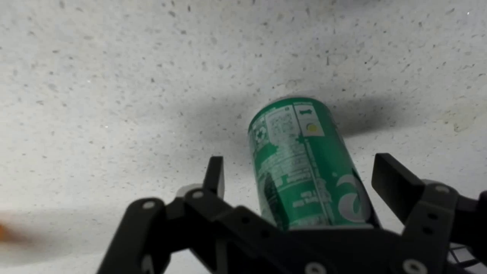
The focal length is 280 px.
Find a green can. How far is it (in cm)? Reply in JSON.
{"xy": [304, 164], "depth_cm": 13.9}
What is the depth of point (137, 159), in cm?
20.1
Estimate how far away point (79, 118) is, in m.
0.168
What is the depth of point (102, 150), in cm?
19.1
